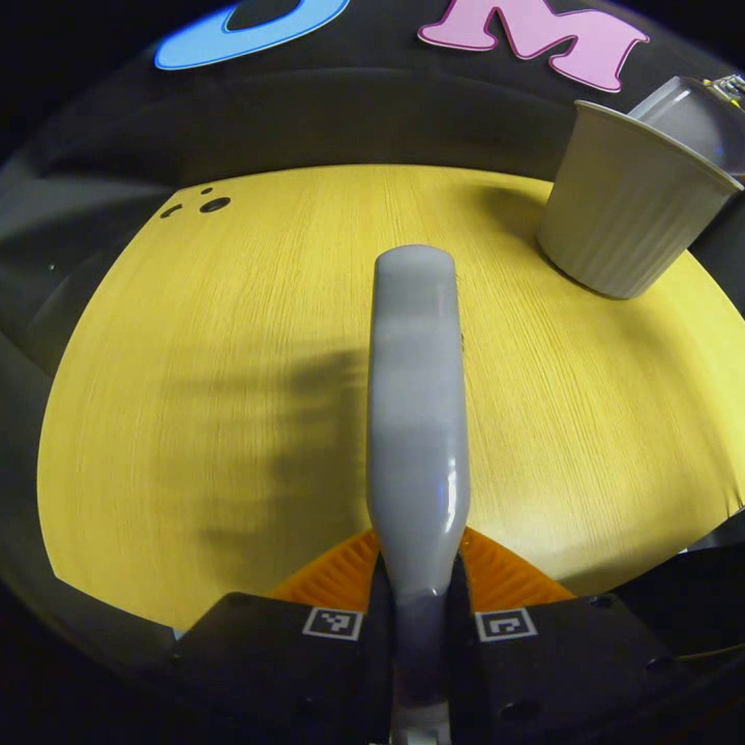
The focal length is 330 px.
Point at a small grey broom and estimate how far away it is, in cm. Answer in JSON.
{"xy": [419, 393], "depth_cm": 11.2}
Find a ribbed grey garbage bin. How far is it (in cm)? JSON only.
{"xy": [628, 205], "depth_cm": 24.4}
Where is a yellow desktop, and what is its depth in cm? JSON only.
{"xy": [196, 414], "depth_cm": 23.9}
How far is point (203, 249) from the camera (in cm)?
34.2
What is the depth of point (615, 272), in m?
0.329
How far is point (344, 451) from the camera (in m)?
0.243
